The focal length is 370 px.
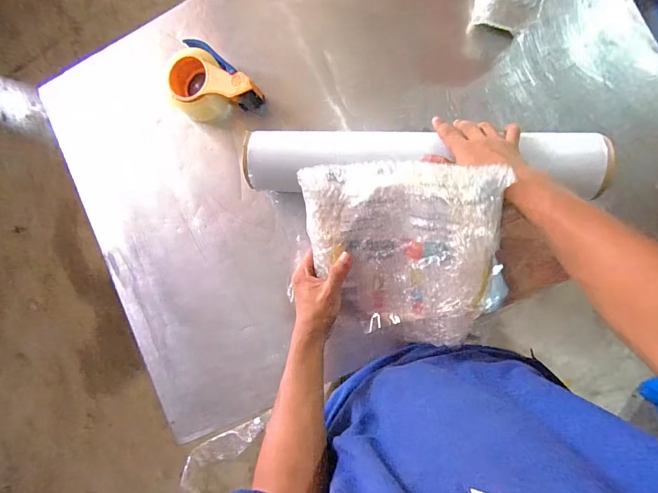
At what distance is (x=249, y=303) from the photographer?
0.685m

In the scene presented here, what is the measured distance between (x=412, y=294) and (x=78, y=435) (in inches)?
74.93

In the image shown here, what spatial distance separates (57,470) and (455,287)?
206.4 cm

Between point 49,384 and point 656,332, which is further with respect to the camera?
point 49,384

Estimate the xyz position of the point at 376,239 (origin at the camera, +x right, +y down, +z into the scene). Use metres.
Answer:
(0.062, -0.009, 0.482)

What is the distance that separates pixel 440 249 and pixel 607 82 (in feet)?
1.376

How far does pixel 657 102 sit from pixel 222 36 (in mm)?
736

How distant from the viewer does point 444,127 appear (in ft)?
1.706

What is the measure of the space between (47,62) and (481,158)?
1.835m

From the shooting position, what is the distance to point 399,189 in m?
0.447

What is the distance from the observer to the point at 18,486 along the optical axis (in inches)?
62.85

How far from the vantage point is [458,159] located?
48.5 centimetres

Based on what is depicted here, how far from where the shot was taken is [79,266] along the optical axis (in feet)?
5.606

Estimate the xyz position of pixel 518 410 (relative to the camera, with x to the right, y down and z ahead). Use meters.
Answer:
(0.174, 0.150, 0.337)

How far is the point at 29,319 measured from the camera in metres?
1.708

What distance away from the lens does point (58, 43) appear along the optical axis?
1524 millimetres

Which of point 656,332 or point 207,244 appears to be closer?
point 656,332

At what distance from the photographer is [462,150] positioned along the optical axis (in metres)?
0.477

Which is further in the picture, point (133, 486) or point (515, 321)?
point (133, 486)

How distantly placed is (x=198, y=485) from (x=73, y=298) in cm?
101.7

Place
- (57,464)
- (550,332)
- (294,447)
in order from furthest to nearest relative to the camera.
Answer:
(57,464)
(550,332)
(294,447)

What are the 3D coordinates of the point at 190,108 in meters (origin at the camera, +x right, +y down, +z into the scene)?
(-0.252, -0.250, 0.671)

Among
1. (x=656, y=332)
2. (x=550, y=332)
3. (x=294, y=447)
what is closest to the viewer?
(x=656, y=332)
